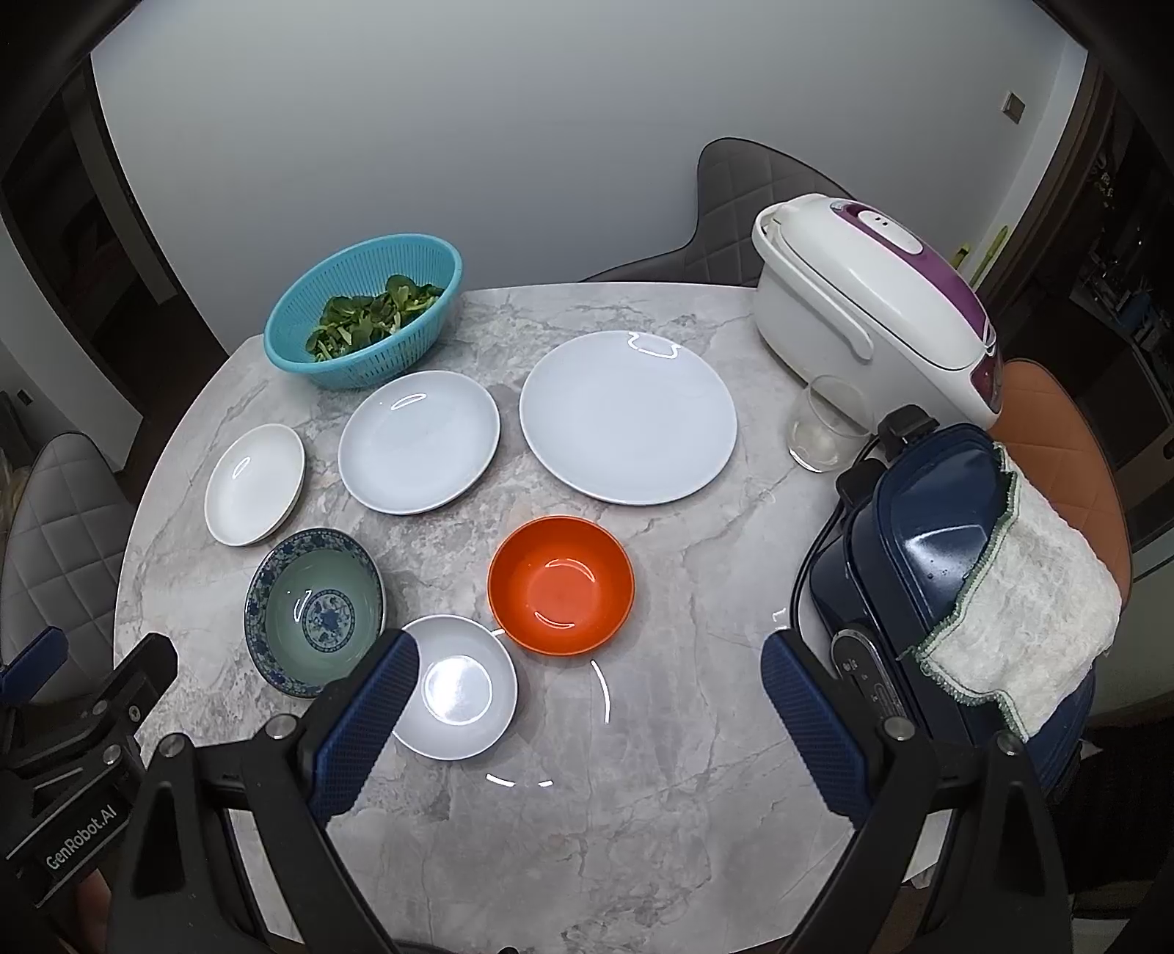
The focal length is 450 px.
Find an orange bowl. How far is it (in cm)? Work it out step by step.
Pixel: (562, 584)
Edge pixels: (510, 637), (611, 535)
Size in pixels = sqrt((611 - 510)^2 + (637 - 535)^2) = 144 px
Actual size ≈ 11.7 cm
Distance = focal length * actual size / size in pixels = 450 * 11.7 / 144 = 36.6 cm
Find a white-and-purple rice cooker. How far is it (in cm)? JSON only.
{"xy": [874, 309], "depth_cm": 33.0}
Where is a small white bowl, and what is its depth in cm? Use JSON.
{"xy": [456, 687], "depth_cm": 34.4}
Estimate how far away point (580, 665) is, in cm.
35.8
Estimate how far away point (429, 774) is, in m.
0.310
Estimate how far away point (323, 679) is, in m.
0.329
